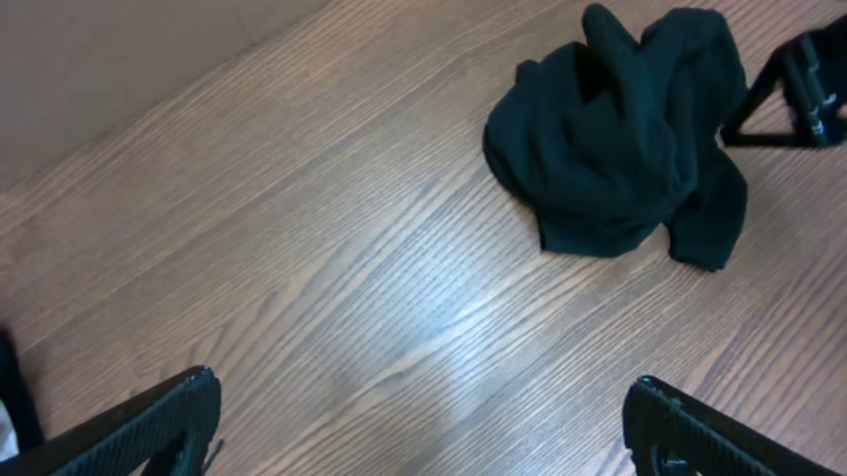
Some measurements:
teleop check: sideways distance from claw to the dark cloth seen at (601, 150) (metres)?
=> right by 0.16m
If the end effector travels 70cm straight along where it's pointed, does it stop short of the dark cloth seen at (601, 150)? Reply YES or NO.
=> NO
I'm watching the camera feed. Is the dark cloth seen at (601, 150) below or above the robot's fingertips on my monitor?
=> above
